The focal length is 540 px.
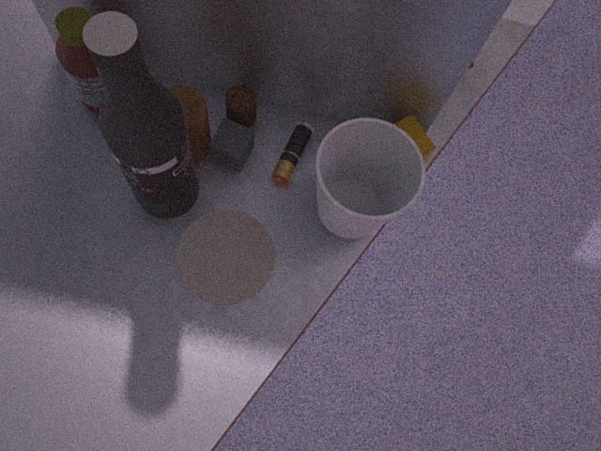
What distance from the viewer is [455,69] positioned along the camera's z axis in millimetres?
453

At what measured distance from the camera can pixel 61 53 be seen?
1.519ft

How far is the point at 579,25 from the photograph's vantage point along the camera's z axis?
145.0 cm

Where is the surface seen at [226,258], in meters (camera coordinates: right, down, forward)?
(-0.069, 0.031, 0.499)

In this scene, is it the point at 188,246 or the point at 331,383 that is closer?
the point at 188,246

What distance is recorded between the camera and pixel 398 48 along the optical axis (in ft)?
1.45

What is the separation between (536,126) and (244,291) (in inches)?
43.37

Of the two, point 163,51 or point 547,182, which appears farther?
point 547,182

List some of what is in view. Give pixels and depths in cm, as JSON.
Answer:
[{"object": "coaster", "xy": [225, 256], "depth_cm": 50.0}, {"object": "cup", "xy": [366, 176], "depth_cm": 52.5}, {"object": "bottle", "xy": [141, 119], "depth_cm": 35.7}, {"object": "cube", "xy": [232, 145], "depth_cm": 50.5}]

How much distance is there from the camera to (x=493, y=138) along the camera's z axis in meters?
1.31

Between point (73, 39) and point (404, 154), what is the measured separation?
29.4 cm

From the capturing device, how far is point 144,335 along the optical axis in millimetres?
474

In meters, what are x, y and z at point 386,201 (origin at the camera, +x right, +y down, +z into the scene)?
(0.082, -0.023, 0.514)

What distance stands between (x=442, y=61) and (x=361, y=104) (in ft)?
0.34

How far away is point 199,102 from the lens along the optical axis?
47.4 centimetres

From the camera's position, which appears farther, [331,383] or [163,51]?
[331,383]

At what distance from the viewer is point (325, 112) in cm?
55.7

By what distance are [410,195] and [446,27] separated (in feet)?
0.44
